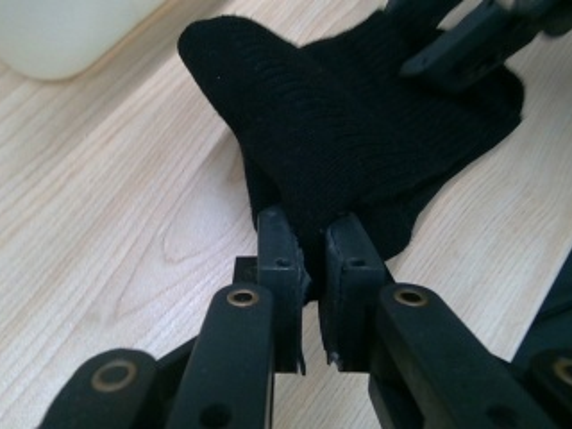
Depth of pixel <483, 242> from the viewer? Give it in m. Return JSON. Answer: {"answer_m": 0.164}
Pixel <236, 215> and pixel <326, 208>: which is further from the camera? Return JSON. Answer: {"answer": "pixel <236, 215>"}
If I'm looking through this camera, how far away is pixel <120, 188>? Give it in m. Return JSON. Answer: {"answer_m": 0.162}
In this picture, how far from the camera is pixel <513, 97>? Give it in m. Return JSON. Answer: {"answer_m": 0.183}
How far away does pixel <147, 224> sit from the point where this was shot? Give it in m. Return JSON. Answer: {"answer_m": 0.158}
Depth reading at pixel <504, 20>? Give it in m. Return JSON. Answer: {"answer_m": 0.133}
